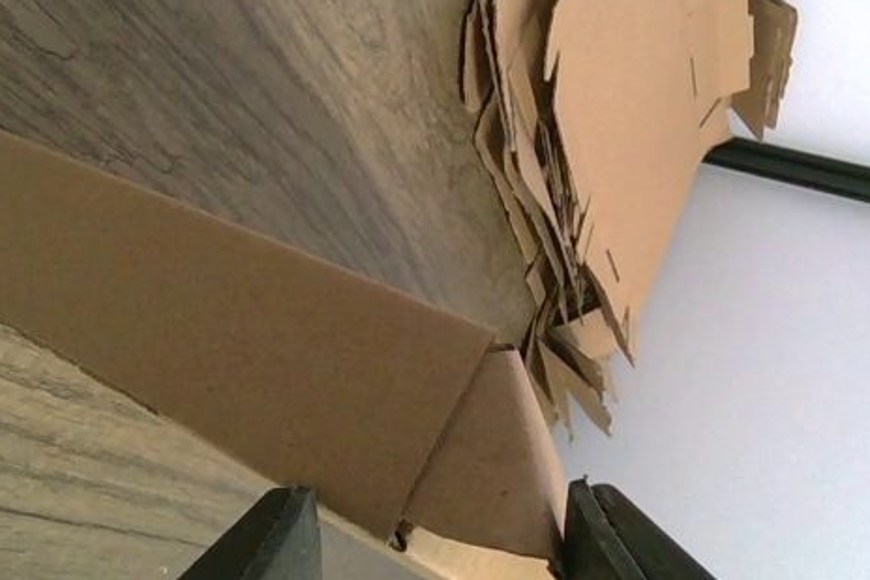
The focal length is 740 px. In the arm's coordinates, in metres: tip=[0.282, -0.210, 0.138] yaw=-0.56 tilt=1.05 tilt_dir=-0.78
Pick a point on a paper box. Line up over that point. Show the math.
Paper box: pixel (340, 385)
Spot straight below the gripper: (441, 527)
Gap right in the picture ≈ 0.007 m (measured parallel to the ground, though from here the point appears left of the landing spot)
Gap up in the picture ≈ 0.010 m
Picture right, in the arm's axes = (cos(yaw), sin(yaw)) = (cos(-0.56), sin(-0.56)) = (0.847, -0.531)
Picture up, in the arm's axes = (-sin(yaw), cos(yaw)) = (0.531, 0.847)
Move = gap right · picture right + gap up · picture up = 0.007 · (0.847, -0.531) + 0.010 · (0.531, 0.847) = (0.011, 0.005) m
Target = tip + move = (0.282, -0.210) + (0.011, 0.005) = (0.293, -0.205) m
Length of the move = √(0.011² + 0.005²) = 0.012 m
Already lined up (within 0.02 m)? 0.012 < 0.02, so yes
